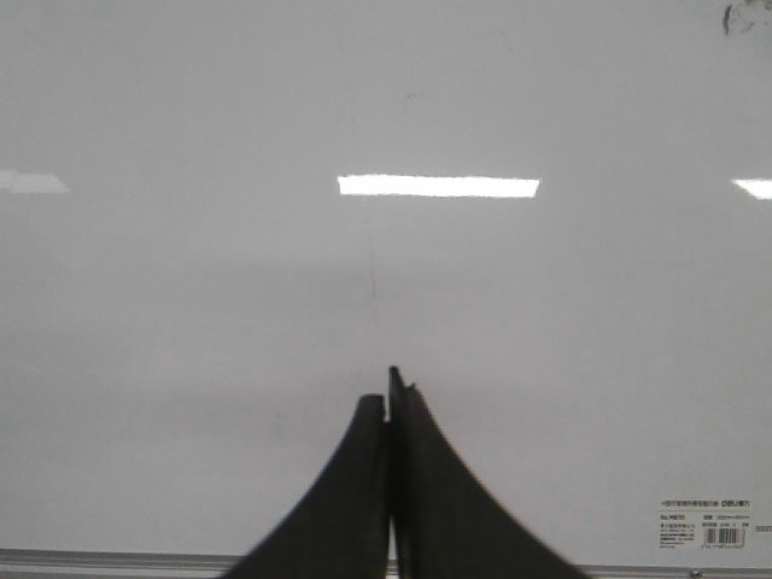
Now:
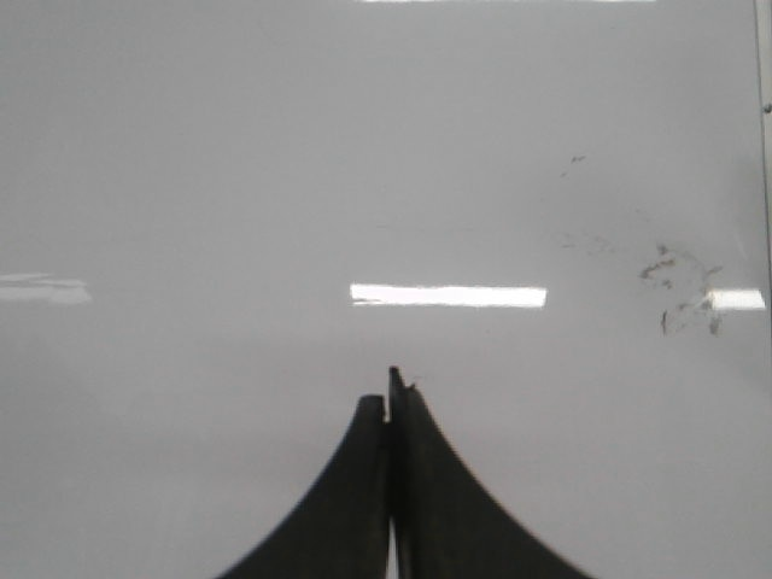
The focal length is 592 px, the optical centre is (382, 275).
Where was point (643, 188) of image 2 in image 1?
out of view
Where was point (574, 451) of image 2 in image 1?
[604, 185]
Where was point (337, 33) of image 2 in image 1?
out of view
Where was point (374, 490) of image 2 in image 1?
on the gripper
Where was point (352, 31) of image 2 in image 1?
out of view
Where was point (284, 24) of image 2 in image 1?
out of view
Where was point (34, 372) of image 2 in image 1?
out of view
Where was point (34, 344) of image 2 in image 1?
out of view
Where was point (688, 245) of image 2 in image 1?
out of view
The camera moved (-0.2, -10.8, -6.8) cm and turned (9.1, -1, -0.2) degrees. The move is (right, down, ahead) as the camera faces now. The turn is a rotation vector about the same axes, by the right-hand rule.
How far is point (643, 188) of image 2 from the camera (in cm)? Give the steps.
In image 1: out of view, so can't triangulate
Depth by eye ~ 39.1 cm
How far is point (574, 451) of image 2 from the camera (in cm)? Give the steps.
In image 1: (604, 185)
Lens distortion: small
Without the rotation = (604, 185) rotated by (-9.1, 1, 0.2) degrees = (613, 280)
Parallax in y = 280 - 451 = -171 px
Pixels from centre = 280 - 275 = 5 px
Depth = (focal length * move down - pixels from centre * move ahead) / parallax = (592 * (-10.8) - 5 * (-6.8)) / (-171) = (-6393.6 - (-34)) / (-171) = -6359.6 / (-171) = 37.2 cm
